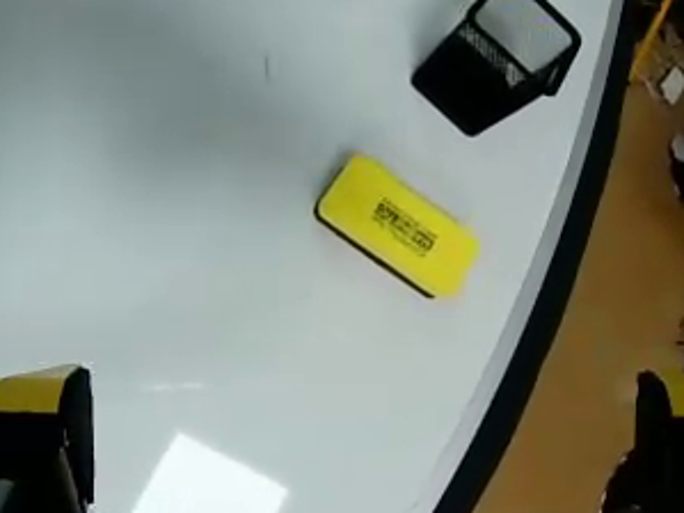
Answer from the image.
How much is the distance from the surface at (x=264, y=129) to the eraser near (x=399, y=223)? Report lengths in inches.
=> 4.4 inches
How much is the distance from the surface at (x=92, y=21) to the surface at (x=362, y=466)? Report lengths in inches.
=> 14.5 inches
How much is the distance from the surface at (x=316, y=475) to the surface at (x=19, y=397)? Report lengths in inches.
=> 10.2 inches
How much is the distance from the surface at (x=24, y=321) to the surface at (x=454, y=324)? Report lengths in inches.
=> 11.6 inches
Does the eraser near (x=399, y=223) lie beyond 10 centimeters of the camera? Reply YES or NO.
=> YES
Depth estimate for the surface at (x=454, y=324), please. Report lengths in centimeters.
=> 34.5 centimeters
